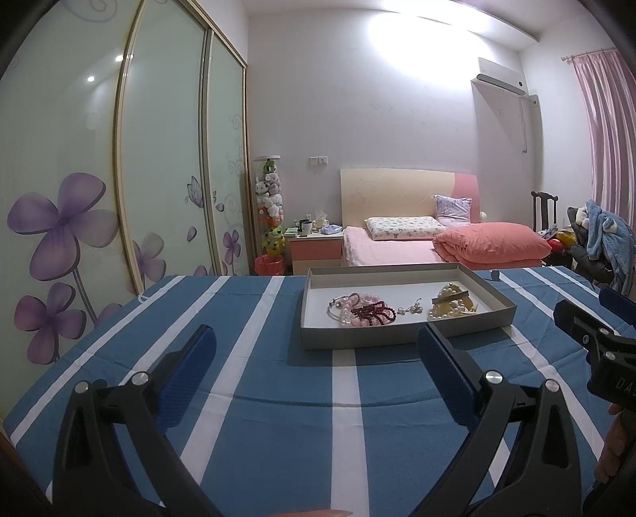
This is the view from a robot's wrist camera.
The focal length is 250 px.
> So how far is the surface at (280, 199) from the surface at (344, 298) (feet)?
6.1
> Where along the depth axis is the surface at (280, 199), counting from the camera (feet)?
7.0
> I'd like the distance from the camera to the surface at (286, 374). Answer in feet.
0.8
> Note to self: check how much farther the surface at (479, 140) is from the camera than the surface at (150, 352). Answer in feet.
5.6
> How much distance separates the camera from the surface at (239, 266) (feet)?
6.5
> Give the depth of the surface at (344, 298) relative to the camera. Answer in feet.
1.3
